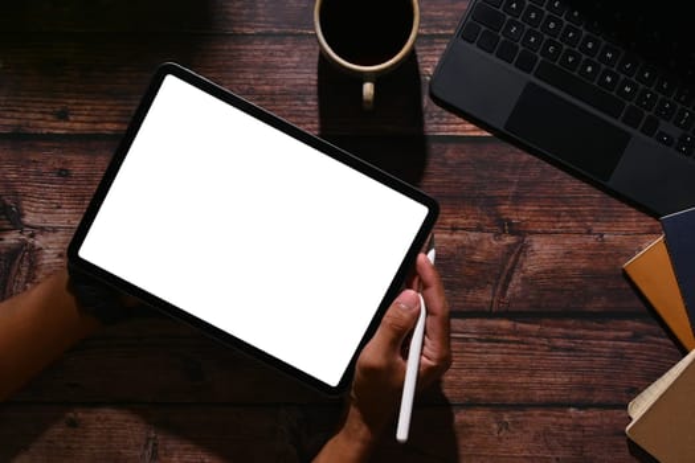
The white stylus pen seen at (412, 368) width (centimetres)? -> 0.8 centimetres.
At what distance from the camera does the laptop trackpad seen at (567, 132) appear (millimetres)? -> 885 millimetres.
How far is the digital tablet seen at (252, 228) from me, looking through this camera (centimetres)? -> 85.7 centimetres.
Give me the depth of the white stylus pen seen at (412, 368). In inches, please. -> 33.1 inches.
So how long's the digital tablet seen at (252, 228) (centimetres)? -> 25.1 centimetres.
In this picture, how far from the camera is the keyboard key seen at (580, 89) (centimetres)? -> 87.7 centimetres.
